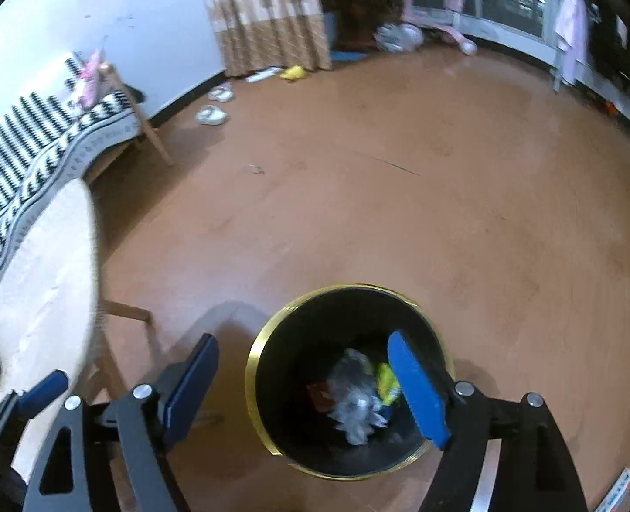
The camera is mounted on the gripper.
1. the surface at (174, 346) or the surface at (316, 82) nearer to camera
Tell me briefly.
That's the surface at (174, 346).
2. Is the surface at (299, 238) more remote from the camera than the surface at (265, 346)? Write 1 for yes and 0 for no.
1
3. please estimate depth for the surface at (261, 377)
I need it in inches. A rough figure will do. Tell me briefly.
Depth: 13 inches.
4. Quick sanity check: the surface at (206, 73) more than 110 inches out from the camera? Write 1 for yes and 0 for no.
0
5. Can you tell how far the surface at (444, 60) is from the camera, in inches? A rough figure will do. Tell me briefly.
Around 54 inches.
